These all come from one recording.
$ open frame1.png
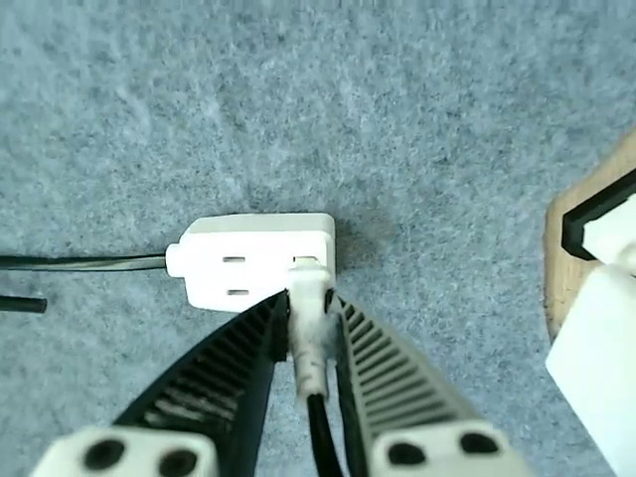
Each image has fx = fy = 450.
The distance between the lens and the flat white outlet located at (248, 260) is 0.143 metres.
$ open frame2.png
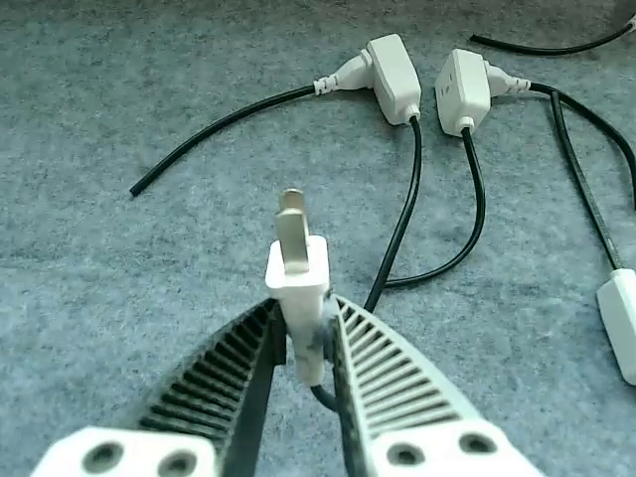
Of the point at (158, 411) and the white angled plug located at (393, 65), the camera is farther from the white angled plug located at (393, 65).
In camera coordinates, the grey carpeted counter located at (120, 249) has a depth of 0.220 metres.
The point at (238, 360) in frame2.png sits 0.102 metres from the camera.
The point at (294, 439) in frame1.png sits 0.200 metres from the camera.
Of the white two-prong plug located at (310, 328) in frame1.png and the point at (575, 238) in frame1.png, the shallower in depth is the white two-prong plug located at (310, 328) in frame1.png.
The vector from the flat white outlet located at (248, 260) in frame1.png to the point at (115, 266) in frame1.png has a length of 0.058 metres.
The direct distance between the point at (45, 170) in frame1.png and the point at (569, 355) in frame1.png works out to 0.178 metres.
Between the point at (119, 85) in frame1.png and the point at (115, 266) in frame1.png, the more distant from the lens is the point at (115, 266) in frame1.png.
